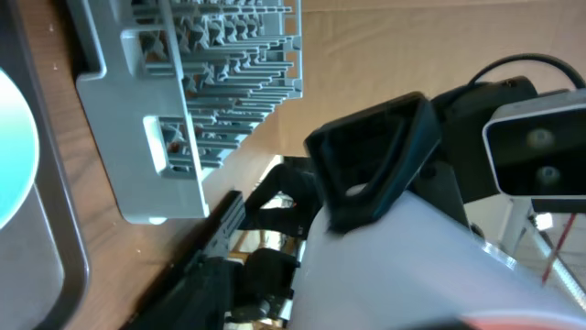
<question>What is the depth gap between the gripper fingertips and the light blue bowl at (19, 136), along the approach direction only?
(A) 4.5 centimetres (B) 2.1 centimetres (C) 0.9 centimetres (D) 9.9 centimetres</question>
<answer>(D) 9.9 centimetres</answer>
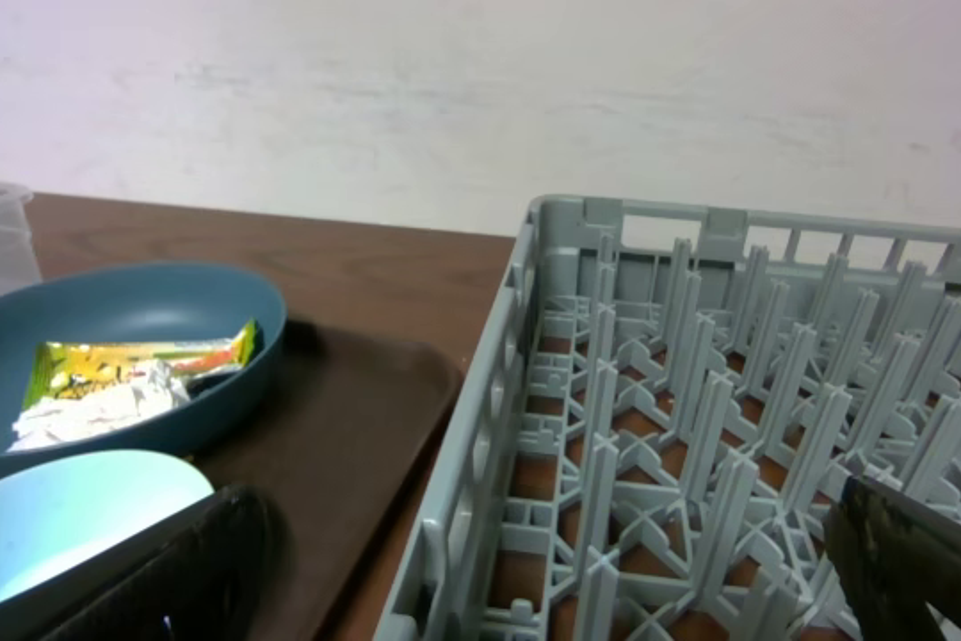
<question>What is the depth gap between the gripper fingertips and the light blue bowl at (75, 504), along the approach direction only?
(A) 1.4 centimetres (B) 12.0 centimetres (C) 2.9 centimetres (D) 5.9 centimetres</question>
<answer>(B) 12.0 centimetres</answer>
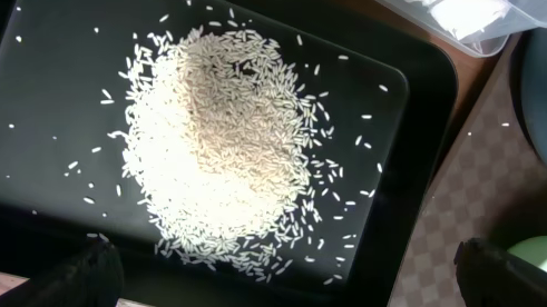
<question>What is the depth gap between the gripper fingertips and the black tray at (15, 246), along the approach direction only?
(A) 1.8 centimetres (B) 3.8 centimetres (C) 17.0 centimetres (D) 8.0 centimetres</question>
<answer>(D) 8.0 centimetres</answer>
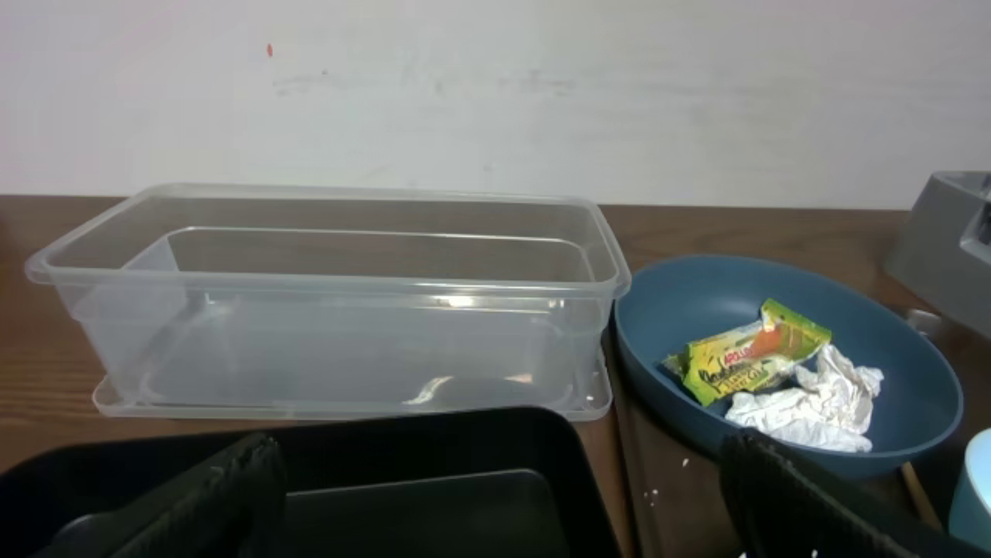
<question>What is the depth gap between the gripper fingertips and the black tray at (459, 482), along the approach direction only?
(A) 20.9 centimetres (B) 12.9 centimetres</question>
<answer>(B) 12.9 centimetres</answer>
